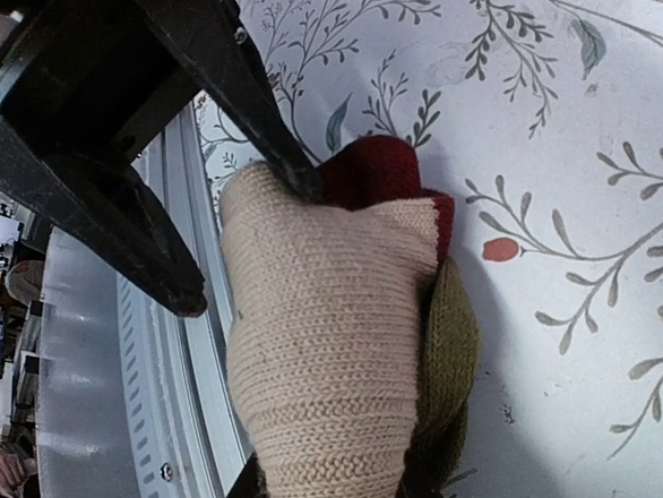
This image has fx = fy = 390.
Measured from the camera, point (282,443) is 6.2 centimetres away.
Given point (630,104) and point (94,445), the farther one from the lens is point (94,445).
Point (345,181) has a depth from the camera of 11.4 centimetres.
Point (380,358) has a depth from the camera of 7.0 centimetres.
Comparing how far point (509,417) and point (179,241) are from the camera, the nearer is point (509,417).
